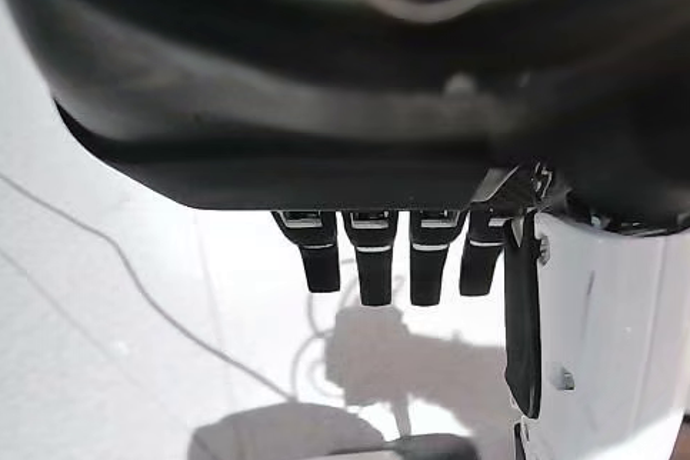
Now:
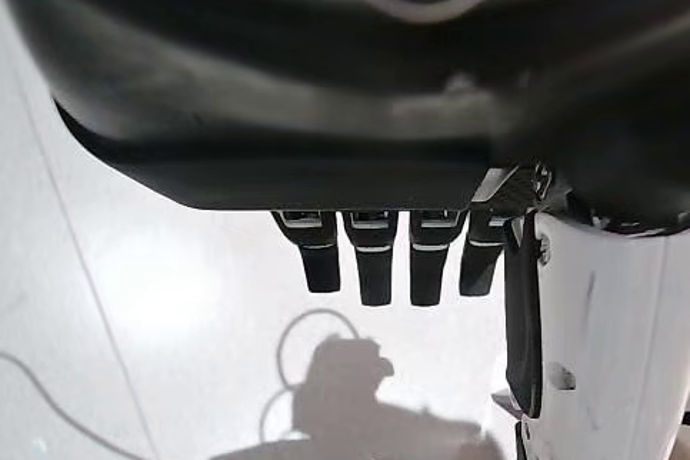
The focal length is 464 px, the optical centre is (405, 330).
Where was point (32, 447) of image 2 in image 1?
[125, 339]
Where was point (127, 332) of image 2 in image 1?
[226, 244]
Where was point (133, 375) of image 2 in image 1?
[226, 287]
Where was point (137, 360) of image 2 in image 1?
[232, 274]
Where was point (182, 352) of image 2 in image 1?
[275, 274]
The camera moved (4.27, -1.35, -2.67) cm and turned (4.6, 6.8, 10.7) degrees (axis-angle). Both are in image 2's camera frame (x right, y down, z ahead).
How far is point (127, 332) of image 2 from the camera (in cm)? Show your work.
Match in image 1: (226, 244)
Lens distortion: small
Corrected for the turn = (226, 244) rotated by (-4.6, -6.8, -10.7) degrees = (151, 320)
Shift in x = 151 - 127 = 24 px
Pixels from centre = 151 - 405 = -254 px
Depth = (focal length · move right - pixels from centre · move ahead) / shift = (464 · 4.27 - (-254) · (-2.67)) / 24 = (1981.28 - 678.18) / 24 = 1303.1 / 24 = 54.3 cm
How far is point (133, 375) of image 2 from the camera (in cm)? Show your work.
Match in image 1: (226, 287)
Lens distortion: small
Corrected for the turn = (226, 287) rotated by (-4.6, -6.8, -10.7) degrees = (158, 364)
Shift in x = 158 - 133 = 25 px
Pixels from centre = 158 - 405 = -247 px
Depth = (focal length · move right - pixels from centre · move ahead) / shift = (464 · 4.27 - (-247) · (-2.67)) / 25 = (1981.28 - 659.49) / 25 = 1321.79 / 25 = 52.9 cm
